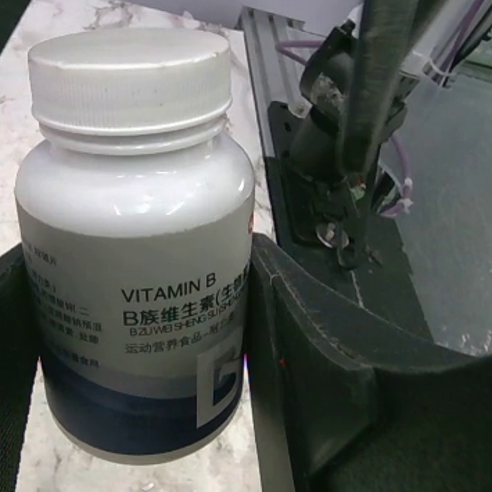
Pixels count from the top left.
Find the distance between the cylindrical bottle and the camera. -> about 9.6 cm
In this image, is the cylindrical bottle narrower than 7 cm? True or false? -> true
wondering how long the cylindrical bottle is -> about 8.9 cm
